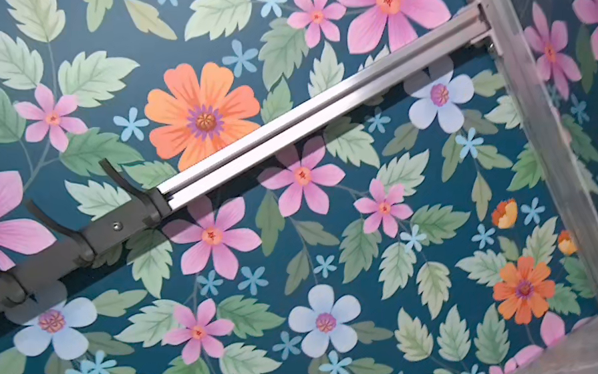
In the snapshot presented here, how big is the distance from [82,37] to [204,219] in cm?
20.3

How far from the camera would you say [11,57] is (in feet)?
1.810

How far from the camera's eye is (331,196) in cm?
53.8

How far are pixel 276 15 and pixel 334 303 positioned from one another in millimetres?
310

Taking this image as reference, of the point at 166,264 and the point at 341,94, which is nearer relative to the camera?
the point at 341,94

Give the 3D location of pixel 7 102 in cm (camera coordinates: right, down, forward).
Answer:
(-27.5, -7.5, 55.7)

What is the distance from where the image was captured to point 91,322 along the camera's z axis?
0.580 metres

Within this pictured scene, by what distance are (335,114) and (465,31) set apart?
16.8 centimetres

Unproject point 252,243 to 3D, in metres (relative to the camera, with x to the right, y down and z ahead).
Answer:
(-0.047, 0.062, 0.553)

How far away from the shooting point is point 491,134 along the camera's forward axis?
1.687 ft

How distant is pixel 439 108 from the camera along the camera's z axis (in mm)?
515

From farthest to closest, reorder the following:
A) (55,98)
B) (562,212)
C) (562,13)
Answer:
(55,98), (562,212), (562,13)

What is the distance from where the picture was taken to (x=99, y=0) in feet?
1.760

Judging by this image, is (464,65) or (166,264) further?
(166,264)

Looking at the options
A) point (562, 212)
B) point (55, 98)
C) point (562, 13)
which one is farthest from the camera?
point (55, 98)

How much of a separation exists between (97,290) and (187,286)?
0.093 metres

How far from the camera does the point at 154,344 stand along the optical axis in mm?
576

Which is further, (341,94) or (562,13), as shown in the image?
(341,94)

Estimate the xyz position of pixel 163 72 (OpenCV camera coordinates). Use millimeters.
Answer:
(-130, -109, 537)

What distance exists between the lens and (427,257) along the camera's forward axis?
53.3cm

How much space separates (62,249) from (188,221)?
117 mm

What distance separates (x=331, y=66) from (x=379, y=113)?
71mm

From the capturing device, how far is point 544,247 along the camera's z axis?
51.8 cm
